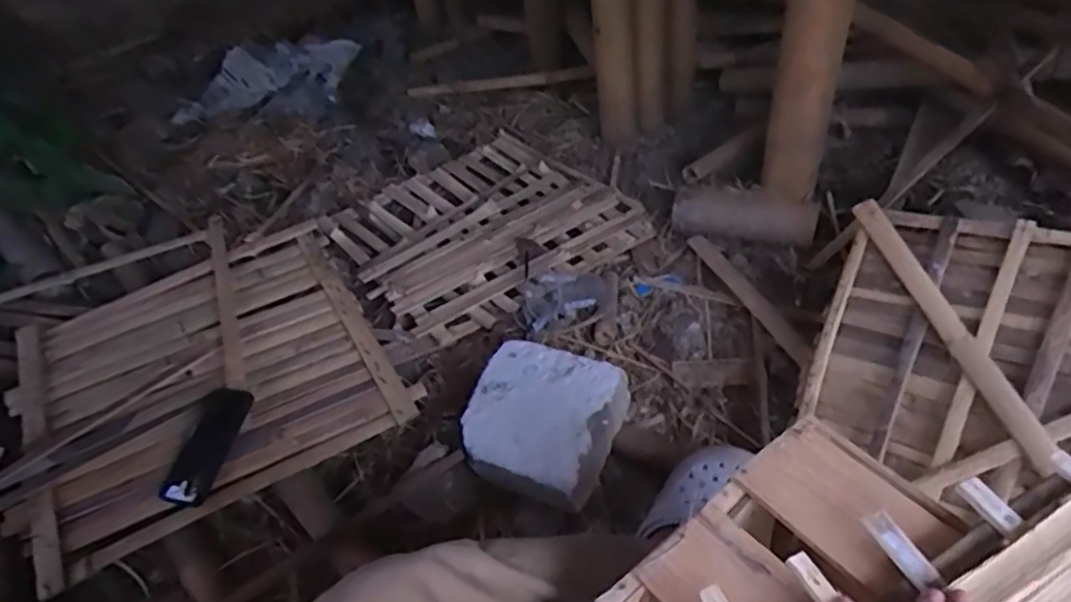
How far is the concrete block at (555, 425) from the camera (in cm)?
94.3
